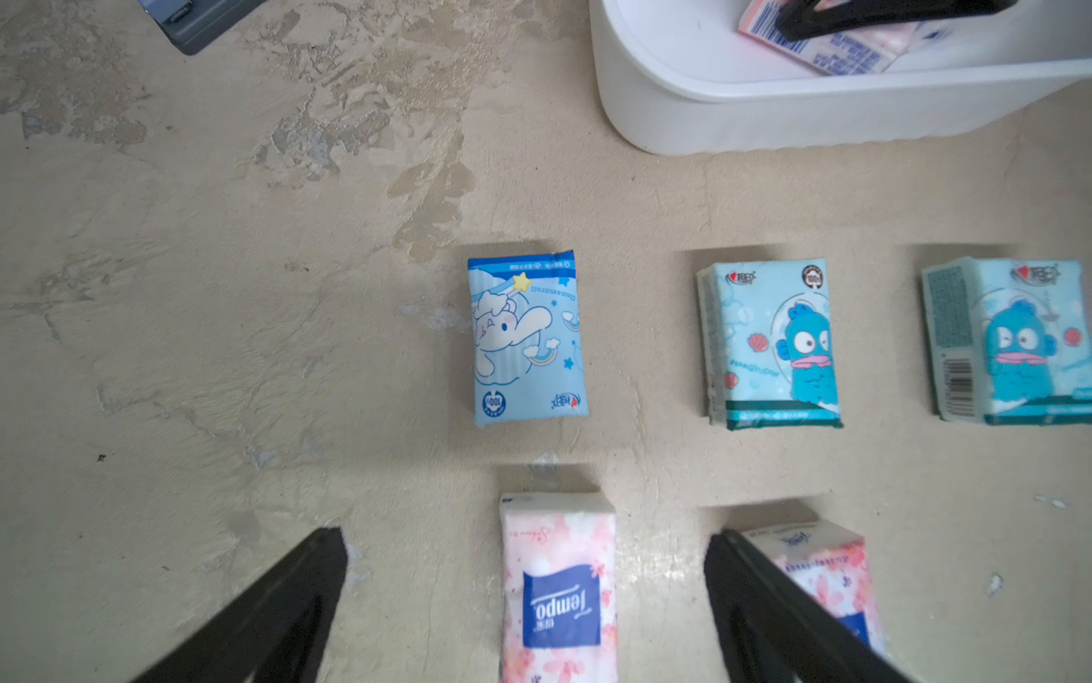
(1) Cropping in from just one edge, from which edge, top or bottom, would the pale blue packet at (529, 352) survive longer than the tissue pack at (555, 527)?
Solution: bottom
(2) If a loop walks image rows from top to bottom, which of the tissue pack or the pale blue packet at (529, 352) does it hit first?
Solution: the pale blue packet
